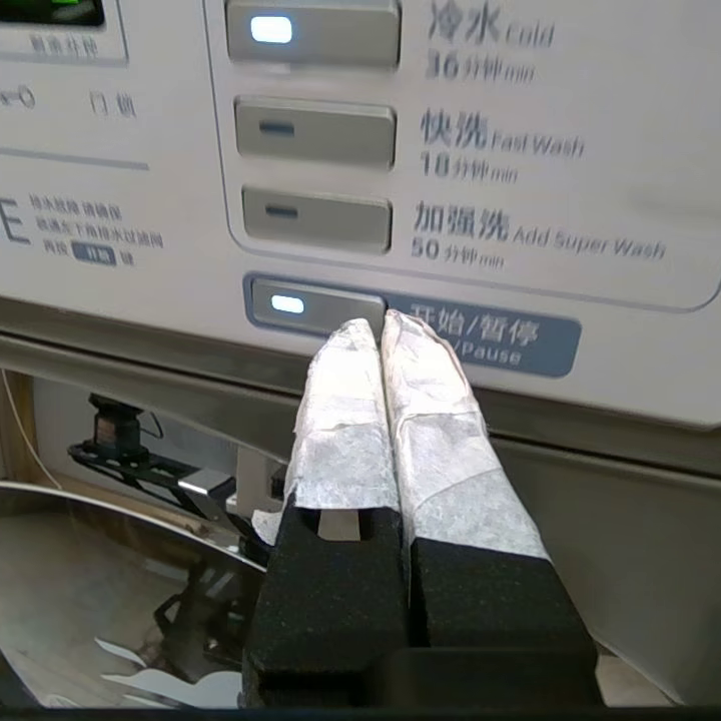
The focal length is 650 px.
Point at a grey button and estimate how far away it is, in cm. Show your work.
Position in the image: (284, 31)
Opposite edges: (227, 34), (399, 34)
Size in pixels = 399 - 227 = 172 px
Physical size ≈ 3.0 cm
Distance = focal length × physical size / size in pixels = 650 × 3.0 / 172 = 11.3 cm
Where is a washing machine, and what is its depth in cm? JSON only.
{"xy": [53, 208], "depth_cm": 14.4}
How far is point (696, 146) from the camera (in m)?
0.101
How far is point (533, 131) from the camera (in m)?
0.106
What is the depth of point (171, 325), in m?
0.154
